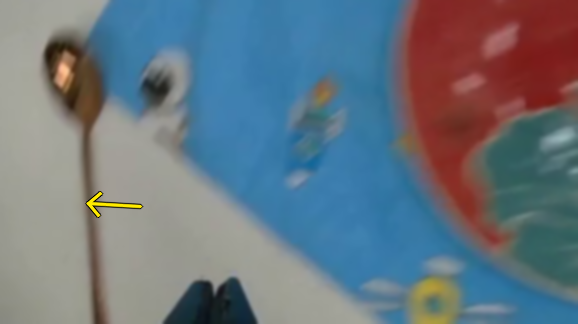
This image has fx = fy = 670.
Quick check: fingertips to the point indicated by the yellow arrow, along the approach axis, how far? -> 18.0 cm
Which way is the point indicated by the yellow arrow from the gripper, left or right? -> left
